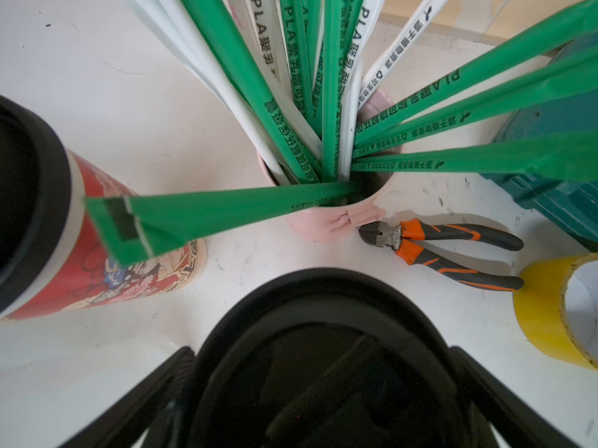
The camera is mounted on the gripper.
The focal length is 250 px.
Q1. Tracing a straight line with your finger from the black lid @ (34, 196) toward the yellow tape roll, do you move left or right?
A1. right

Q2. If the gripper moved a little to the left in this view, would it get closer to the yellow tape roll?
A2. no

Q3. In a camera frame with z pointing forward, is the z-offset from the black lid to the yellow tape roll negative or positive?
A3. positive

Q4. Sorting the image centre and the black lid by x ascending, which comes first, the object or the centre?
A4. the object

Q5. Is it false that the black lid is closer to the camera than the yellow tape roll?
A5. no

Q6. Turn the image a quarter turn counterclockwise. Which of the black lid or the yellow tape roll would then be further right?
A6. the yellow tape roll

